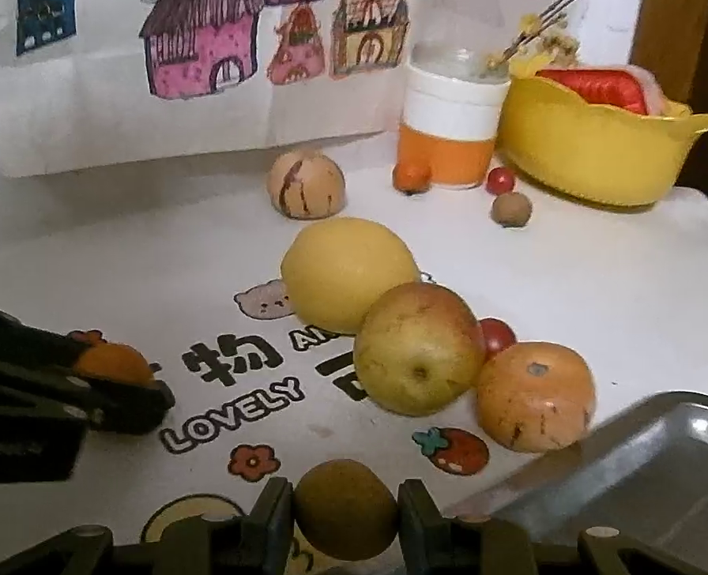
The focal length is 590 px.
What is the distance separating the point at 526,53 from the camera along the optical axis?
458 mm

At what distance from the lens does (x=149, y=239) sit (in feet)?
1.151

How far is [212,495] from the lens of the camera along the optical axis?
19.7 centimetres

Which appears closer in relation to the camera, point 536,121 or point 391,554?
point 391,554

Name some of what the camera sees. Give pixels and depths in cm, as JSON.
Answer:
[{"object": "small brown-green round fruit", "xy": [345, 521], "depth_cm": 13.2}, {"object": "spotted orange fruit", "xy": [535, 397], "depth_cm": 21.4}, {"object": "yellow lemon", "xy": [349, 272], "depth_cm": 26.4}, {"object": "striped brown fruit", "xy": [306, 186], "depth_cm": 38.0}, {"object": "white-and-orange jar", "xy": [450, 133], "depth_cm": 45.0}, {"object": "yellow-red apple", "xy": [419, 347], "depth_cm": 21.6}]

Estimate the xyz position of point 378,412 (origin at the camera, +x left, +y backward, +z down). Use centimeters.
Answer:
(-1.1, -24.6, 5.3)

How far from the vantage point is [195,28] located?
1.119 ft

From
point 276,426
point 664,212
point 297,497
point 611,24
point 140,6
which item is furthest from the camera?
point 611,24

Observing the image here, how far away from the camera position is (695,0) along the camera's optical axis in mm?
494

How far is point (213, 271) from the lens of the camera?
0.329 m

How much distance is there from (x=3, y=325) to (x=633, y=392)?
290 mm

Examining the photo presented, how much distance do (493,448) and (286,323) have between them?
120mm

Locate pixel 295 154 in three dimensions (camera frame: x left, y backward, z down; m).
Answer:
(0.039, -0.384, -0.089)

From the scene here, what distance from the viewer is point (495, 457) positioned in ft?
0.753

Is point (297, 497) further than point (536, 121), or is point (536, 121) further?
point (536, 121)

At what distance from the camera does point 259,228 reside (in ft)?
1.241

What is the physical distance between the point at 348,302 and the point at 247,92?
0.196m

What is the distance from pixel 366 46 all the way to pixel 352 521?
1.274 ft
